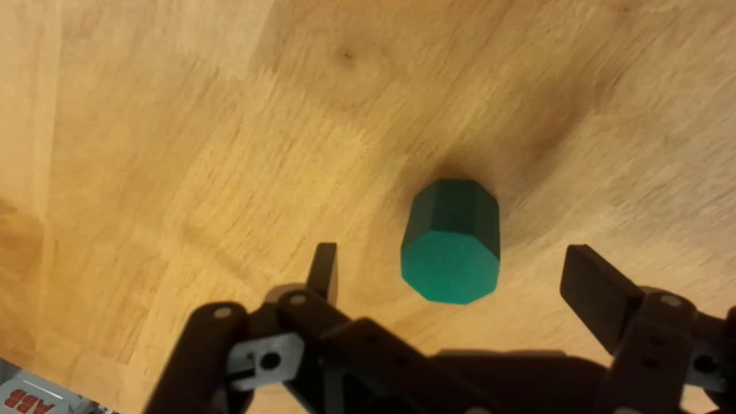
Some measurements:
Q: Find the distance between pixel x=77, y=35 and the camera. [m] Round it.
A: Somewhere near 0.18 m.
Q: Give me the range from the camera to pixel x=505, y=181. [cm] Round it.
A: Estimated at 18 cm.
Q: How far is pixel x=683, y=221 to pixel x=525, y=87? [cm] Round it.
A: They're about 9 cm apart.
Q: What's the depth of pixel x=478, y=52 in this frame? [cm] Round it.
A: The camera is 15 cm from pixel x=478, y=52.
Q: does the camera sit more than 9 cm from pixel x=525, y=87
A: yes
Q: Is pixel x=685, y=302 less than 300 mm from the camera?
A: yes
